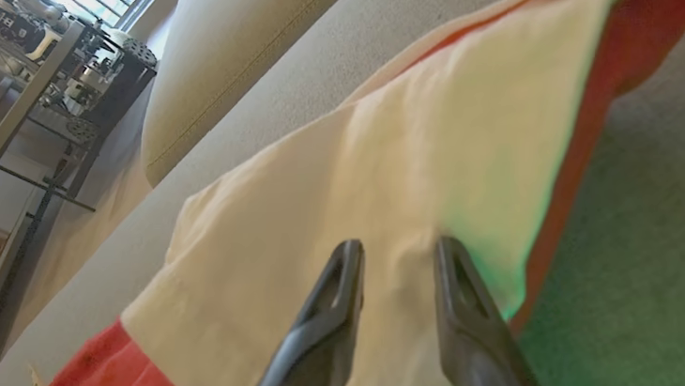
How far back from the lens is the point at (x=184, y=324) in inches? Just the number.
4.6
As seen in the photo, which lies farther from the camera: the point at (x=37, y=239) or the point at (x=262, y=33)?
point at (x=37, y=239)
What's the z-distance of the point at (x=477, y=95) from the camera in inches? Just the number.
3.9
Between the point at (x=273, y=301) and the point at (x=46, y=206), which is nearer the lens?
point at (x=273, y=301)
